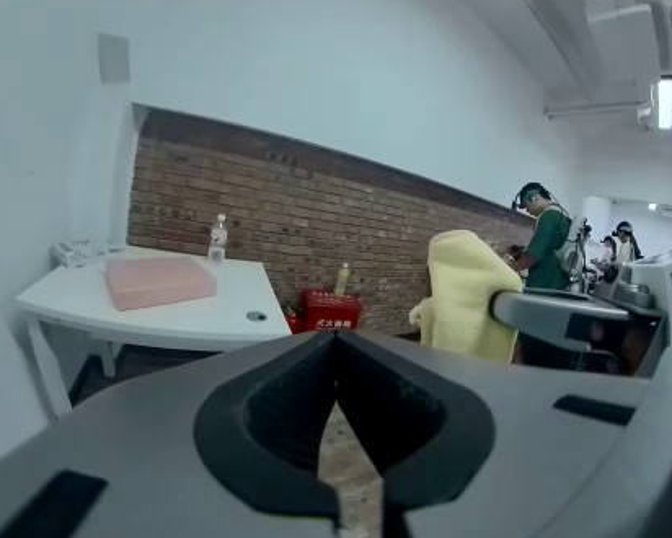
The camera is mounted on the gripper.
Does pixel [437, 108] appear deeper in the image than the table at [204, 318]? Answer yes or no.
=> yes
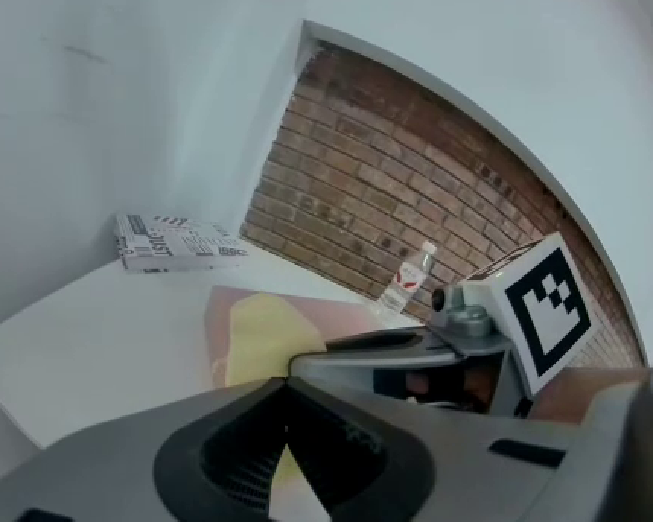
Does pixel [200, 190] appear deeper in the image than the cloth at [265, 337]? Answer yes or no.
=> yes
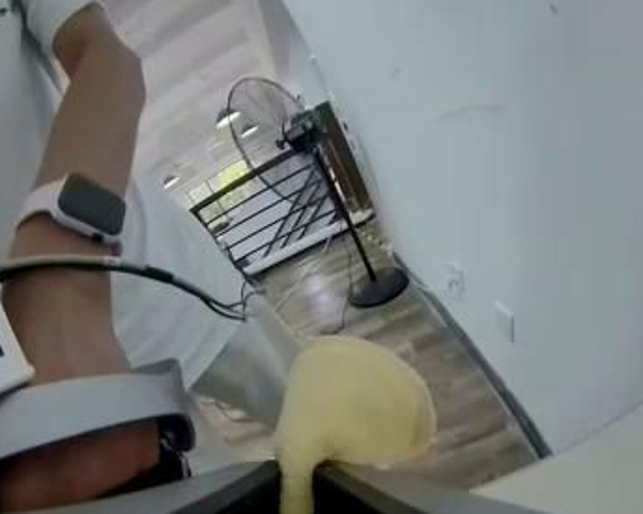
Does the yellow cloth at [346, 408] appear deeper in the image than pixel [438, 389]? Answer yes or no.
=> no
